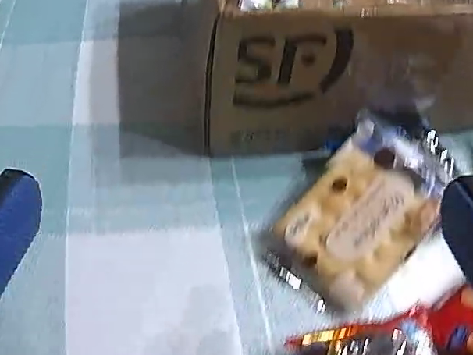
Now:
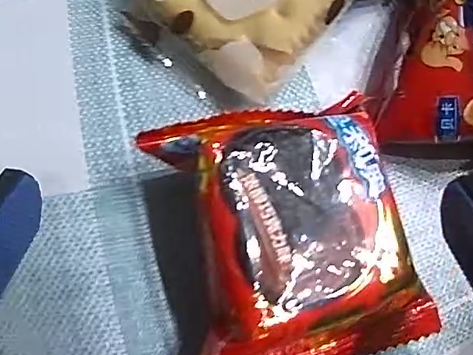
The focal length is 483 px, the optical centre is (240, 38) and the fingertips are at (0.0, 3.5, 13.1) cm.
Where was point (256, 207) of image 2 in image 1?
out of view
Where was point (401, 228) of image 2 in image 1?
out of view
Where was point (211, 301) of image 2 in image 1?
out of view
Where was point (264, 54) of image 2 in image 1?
[363, 282]
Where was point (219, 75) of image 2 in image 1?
[332, 295]
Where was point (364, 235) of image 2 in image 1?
out of view
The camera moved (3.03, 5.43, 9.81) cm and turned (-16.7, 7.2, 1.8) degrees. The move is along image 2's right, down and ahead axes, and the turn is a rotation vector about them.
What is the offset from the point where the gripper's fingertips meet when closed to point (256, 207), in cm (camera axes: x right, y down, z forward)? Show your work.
Same point in image 1: out of view, so can't triangulate
Estimated depth ≈ 12.7 cm
Right of the camera ≈ 0.4 cm
Down from the camera ≈ 4.6 cm
Offset = (right, down, depth) − fingertips = (0.4, 4.6, 12.7) − (0.0, 3.5, 13.1) = (0.4, 1.1, -0.4) cm
Would the fingertips close on that exact spot? maybe
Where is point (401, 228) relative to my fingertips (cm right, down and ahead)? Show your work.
Same point in image 1: out of view, so can't triangulate
Estimated depth ≈ 13.3 cm
Right of the camera ≈ 4.9 cm
Down from the camera ≈ 5.8 cm
Offset = (right, down, depth) − fingertips = (4.9, 5.8, 13.3) − (0.0, 3.5, 13.1) = (4.9, 2.3, 0.2) cm
Would the fingertips close on that exact spot? no
